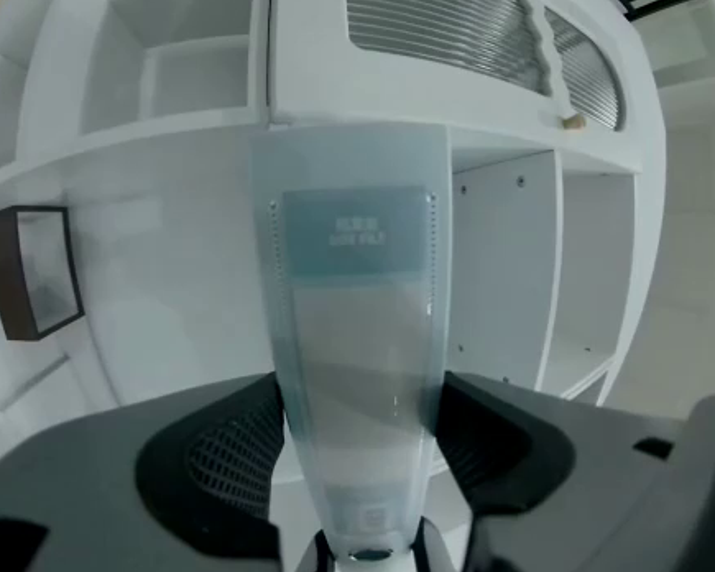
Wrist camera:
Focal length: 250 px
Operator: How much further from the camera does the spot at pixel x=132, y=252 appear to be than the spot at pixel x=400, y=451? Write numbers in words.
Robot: Twenty-five centimetres
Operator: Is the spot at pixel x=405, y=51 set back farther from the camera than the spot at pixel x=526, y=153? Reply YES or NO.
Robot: NO
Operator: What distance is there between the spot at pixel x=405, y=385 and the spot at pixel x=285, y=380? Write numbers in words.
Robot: Four centimetres
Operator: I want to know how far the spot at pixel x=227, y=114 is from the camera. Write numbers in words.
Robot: Fourteen centimetres
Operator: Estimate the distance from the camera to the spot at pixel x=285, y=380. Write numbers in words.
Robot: Eight centimetres
